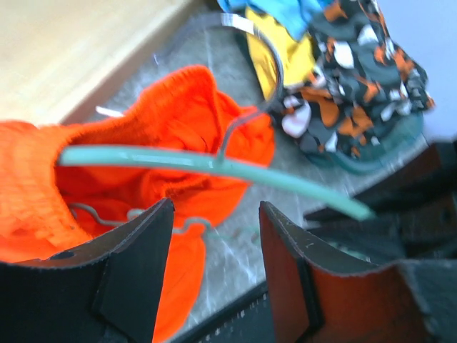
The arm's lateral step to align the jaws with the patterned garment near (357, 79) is 149 mm to the right.
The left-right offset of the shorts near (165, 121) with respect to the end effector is 66 mm to the left.
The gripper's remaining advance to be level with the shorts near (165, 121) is 162 mm.
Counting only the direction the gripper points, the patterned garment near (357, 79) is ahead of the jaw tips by 199 mm.
